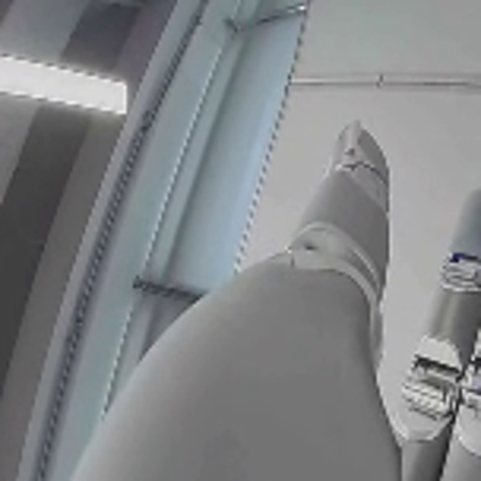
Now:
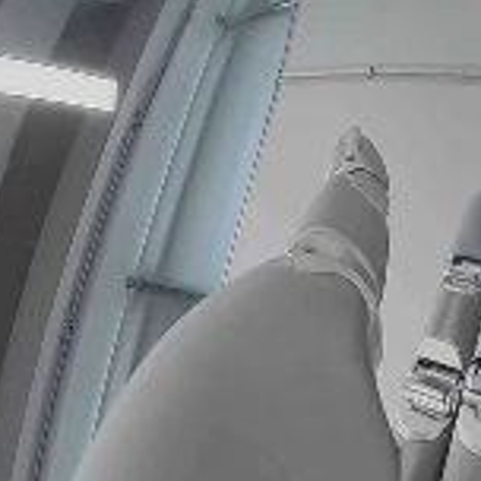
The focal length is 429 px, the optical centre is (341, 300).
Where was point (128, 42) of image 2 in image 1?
[137, 45]
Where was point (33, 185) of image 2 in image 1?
[42, 185]
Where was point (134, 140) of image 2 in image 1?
[143, 141]
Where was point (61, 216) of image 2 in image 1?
[70, 217]
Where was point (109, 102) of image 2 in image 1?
[119, 105]
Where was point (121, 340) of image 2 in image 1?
[128, 342]
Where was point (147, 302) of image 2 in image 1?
[154, 304]
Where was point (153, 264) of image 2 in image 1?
[161, 265]
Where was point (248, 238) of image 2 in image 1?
[257, 243]
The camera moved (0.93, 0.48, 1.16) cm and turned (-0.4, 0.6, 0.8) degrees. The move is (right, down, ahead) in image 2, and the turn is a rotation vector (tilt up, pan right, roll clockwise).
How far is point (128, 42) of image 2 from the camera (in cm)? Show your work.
In image 1: (137, 45)
Lens distortion: too large to triangulate
Estimated depth ~ 185.1 cm
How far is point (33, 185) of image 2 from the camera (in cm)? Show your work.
In image 1: (42, 185)
Lens distortion: too large to triangulate
Estimated depth ~ 164.2 cm
